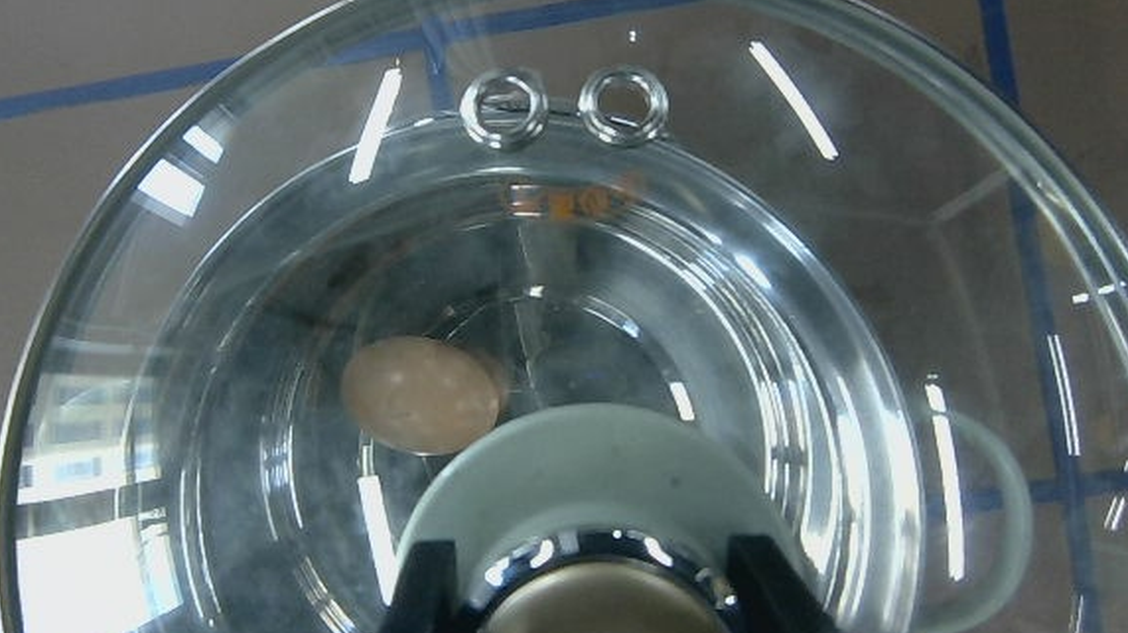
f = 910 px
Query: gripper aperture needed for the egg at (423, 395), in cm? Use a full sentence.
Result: The egg at (423, 395) is roughly 3.9 centimeters across.
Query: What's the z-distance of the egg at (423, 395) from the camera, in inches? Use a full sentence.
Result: The egg at (423, 395) lies at roughly 11.6 inches from the camera.
